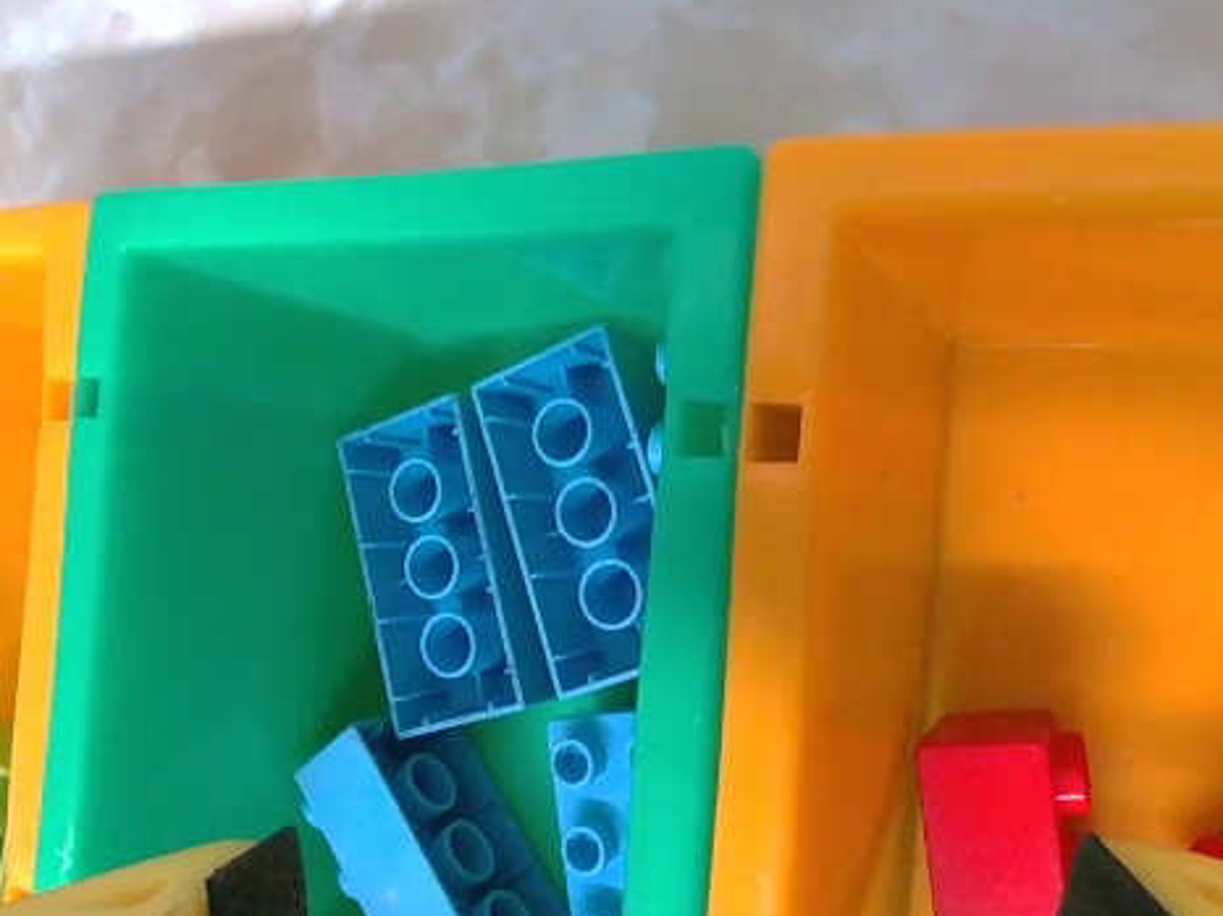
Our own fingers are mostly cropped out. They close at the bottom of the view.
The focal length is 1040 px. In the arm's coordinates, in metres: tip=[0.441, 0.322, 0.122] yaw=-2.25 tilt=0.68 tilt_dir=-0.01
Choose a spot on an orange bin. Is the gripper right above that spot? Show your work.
Orange bin: at (1077, 379)
Spot straight below the gripper: (784, 824)
Error right in the picture ~ 0.027 m
Error up in the picture ~ 0.062 m
Picture right, in the arm's axes = (cos(yaw), sin(yaw)) = (cos(-2.25), sin(-2.25)) = (-0.628, -0.778)
Picture up, in the arm's axes = (-sin(yaw), cos(yaw)) = (0.778, -0.628)
Move = error right * picture right + error up * picture up = 0.027 * (-0.628, -0.778) + 0.062 * (0.778, -0.628) = (0.031, -0.060) m
Goal = tip + move = (0.441, 0.322) + (0.031, -0.060) = (0.472, 0.262) m
Length of the move = sqrt(0.031**2 + (-0.060)**2) = 0.068 m
Lined up (within 0.02 m)? 0.068 >= 0.02, so no
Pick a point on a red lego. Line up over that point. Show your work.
Red lego: at (1006, 780)
Spot straight below the gripper: (784, 824)
Error right in the picture ~ 0.018 m
Error up in the picture ~ -0.002 m
Picture right, in the arm's axes = (cos(yaw), sin(yaw)) = (cos(-2.25), sin(-2.25)) = (-0.628, -0.778)
Picture up, in the arm's axes = (-sin(yaw), cos(yaw)) = (0.778, -0.628)
Move = error right * picture right + error up * picture up = 0.018 * (-0.628, -0.778) + (-0.002) * (0.778, -0.628) = (-0.013, -0.013) m
Goal = tip + move = (0.441, 0.322) + (-0.013, -0.013) = (0.428, 0.309) m
Length of the move = sqrt((-0.013)**2 + (-0.013)**2) = 0.018 m
Lined up before moving (within 0.02 m)? 0.018 < 0.02, so yes
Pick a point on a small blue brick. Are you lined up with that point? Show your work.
Small blue brick: at (447, 883)
Spot straight below the gripper: (784, 824)
Error right in the picture ~ -0.085 m
Error up in the picture ~ -0.030 m
Picture right, in the arm's axes = (cos(yaw), sin(yaw)) = (cos(-2.25), sin(-2.25)) = (-0.628, -0.778)
Picture up, in the arm's axes = (-sin(yaw), cos(yaw)) = (0.778, -0.628)
Move = error right * picture right + error up * picture up = -0.085 * (-0.628, -0.778) + (-0.030) * (0.778, -0.628) = (0.030, 0.085) m
Goal = tip + move = (0.441, 0.322) + (0.030, 0.085) = (0.471, 0.407) m
Length of the move = sqrt(0.030**2 + 0.085**2) = 0.090 m
Lined up (within 0.02 m)? 0.090 >= 0.02, so no
